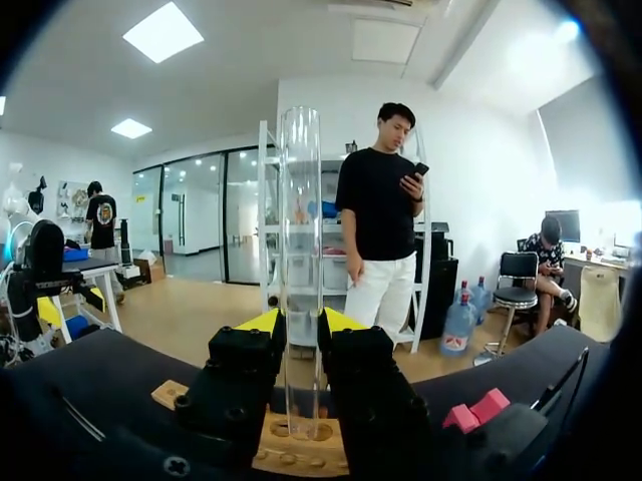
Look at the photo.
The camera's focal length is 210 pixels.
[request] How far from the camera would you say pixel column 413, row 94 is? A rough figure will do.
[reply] The camera is separated from pixel column 413, row 94 by 1.6 m.
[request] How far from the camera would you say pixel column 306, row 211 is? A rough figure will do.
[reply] The camera is separated from pixel column 306, row 211 by 0.1 m.
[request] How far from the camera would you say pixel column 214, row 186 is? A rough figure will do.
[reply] The camera is separated from pixel column 214, row 186 by 3.5 m.
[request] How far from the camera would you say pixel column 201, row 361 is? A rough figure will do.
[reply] The camera is separated from pixel column 201, row 361 by 1.3 m.
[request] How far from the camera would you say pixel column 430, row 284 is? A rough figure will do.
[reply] The camera is separated from pixel column 430, row 284 by 1.4 m.
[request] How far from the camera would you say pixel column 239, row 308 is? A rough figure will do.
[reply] The camera is separated from pixel column 239, row 308 by 2.4 m.
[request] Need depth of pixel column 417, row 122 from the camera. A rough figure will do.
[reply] The distance between the lens and pixel column 417, row 122 is 1.2 m.
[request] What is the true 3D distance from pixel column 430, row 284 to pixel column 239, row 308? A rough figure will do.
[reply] Pixel column 239, row 308 lies at a distance from pixel column 430, row 284 of about 2.1 m.
